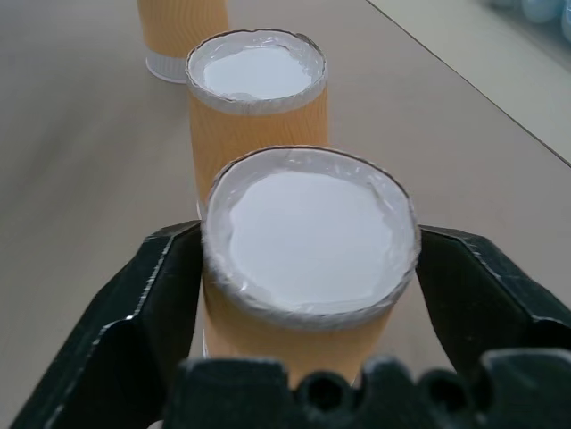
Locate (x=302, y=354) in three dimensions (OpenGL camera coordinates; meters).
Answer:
(0.005, -0.031, -0.078)

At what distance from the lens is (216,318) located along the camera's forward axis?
8.7 centimetres

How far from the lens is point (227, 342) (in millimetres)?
87

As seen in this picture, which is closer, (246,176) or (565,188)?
(246,176)

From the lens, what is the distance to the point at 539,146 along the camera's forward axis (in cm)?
24.4

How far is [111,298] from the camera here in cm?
6.0

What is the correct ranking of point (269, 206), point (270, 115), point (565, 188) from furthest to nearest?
1. point (565, 188)
2. point (270, 115)
3. point (269, 206)

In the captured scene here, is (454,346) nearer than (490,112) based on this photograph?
Yes

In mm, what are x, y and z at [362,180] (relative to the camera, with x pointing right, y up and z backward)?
(23, 9, -99)

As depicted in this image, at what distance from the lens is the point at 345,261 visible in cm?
8.1

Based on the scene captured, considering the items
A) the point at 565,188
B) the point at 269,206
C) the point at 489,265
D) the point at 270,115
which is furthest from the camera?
the point at 565,188

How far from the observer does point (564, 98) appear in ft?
0.933

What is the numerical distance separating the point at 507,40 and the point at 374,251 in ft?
1.261

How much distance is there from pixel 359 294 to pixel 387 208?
0.027m

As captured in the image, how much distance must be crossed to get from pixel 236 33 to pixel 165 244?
0.115m

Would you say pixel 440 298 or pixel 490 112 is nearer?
pixel 440 298

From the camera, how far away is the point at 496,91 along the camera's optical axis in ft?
0.946

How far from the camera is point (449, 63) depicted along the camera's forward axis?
1.038 feet

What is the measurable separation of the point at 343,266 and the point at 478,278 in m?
0.027

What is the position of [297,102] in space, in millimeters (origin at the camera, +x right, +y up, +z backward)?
(7, 44, -138)

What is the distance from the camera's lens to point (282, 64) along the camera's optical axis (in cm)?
14.8
